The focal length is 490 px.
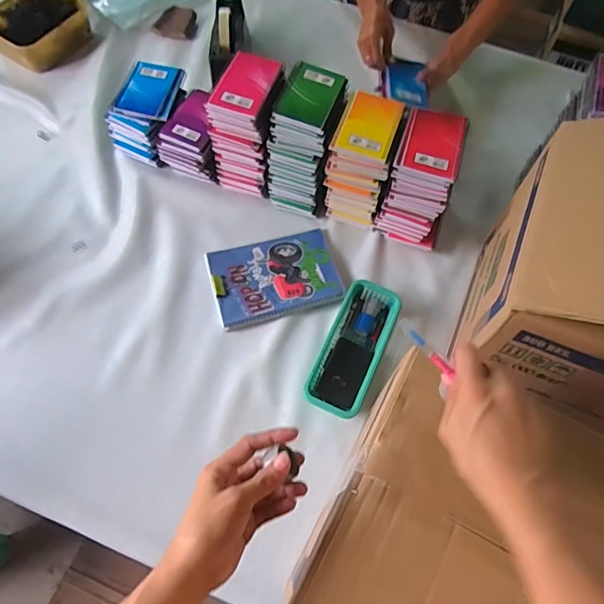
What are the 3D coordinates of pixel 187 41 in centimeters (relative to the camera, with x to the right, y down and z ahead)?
(-28.4, -64.5, 120.4)

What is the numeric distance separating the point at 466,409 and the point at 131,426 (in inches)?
21.69

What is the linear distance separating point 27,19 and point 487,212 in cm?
109.5

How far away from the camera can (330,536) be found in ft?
1.368

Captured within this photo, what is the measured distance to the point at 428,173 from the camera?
75.3 centimetres

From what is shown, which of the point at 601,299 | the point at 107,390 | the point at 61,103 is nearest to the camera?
the point at 601,299

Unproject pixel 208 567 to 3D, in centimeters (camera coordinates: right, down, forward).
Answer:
(-6.9, 19.8, 36.2)

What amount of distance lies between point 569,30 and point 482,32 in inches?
55.38

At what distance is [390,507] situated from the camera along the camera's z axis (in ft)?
1.391

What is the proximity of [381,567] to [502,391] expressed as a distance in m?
0.176

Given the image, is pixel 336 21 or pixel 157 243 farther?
pixel 336 21

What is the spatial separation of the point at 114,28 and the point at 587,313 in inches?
49.80

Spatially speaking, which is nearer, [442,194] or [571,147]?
[571,147]

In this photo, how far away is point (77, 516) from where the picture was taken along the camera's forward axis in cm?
68.3

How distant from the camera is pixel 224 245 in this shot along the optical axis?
36.00 inches

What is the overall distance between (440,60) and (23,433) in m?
1.060

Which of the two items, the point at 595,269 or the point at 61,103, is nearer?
the point at 595,269

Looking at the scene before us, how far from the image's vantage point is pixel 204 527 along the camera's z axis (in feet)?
1.194

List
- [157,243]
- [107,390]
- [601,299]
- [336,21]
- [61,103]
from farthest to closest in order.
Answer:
[336,21] → [61,103] → [157,243] → [107,390] → [601,299]

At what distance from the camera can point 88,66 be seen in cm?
114.9

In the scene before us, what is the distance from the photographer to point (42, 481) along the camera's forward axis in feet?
2.324

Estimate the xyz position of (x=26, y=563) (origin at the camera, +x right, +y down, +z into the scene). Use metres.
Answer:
(-0.871, 0.827, 1.537)

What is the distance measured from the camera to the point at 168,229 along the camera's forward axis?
92.9 centimetres
